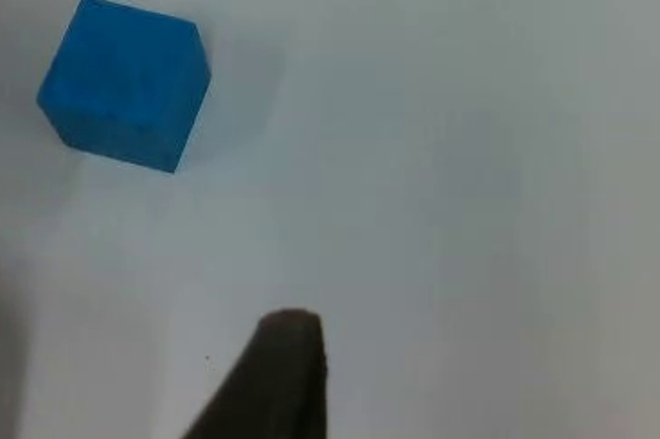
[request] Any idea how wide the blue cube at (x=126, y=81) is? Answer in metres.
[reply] My estimate is 0.063 metres.
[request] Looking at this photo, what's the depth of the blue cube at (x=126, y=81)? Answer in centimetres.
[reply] Roughly 42.7 centimetres.
